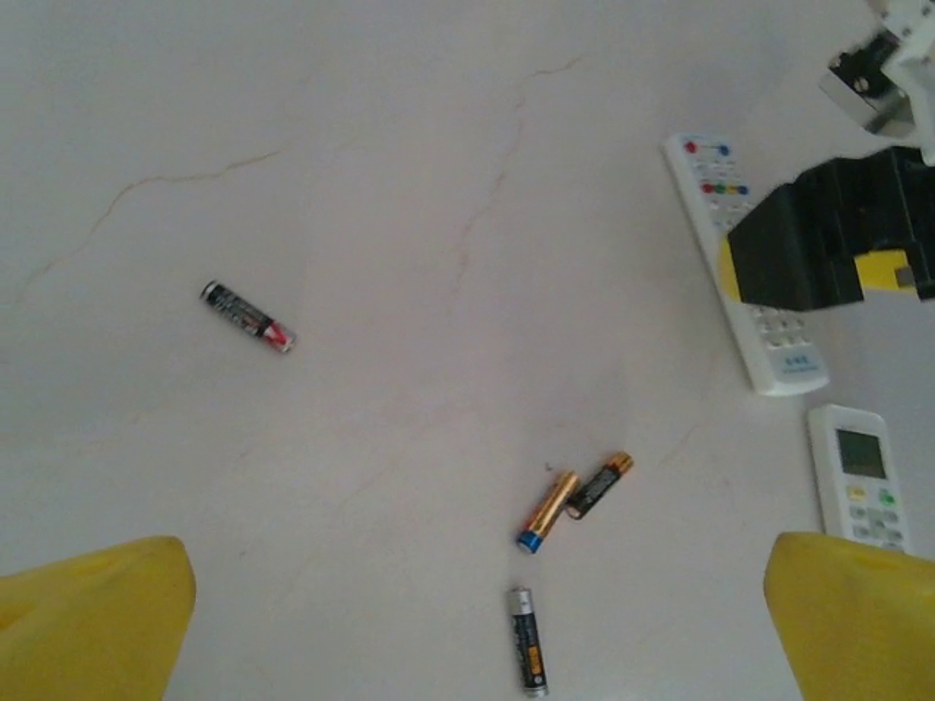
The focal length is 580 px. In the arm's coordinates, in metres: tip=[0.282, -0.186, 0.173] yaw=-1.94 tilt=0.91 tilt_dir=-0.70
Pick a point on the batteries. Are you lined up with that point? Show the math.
Batteries: at (551, 511)
Where the gripper would land if lowered vertically: (327, 580)
Offset right in the picture: about 0.098 m
Offset up in the picture: about 0.030 m
Picture right, in the arm's axes = (cos(yaw), sin(yaw)) = (cos(-1.94), sin(-1.94)) = (-0.361, -0.933)
Picture up, in the arm's axes = (-sin(yaw), cos(yaw)) = (0.933, -0.361)
Move = offset right * picture right + offset up * picture up = 0.098 * (-0.361, -0.933) + 0.030 * (0.933, -0.361) = (-0.007, -0.102) m
Goal = tip + move = (0.282, -0.186) + (-0.007, -0.102) = (0.275, -0.288) m
Length of the move = sqrt((-0.007)^2 + (-0.102)^2) = 0.102 m
Lined up (within 0.02 m)? 0.102 >= 0.02, so no
